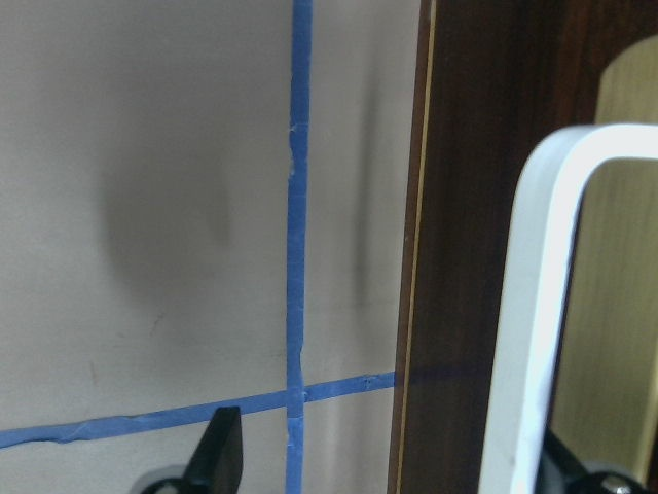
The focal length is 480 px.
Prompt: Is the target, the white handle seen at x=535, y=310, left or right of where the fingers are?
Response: right

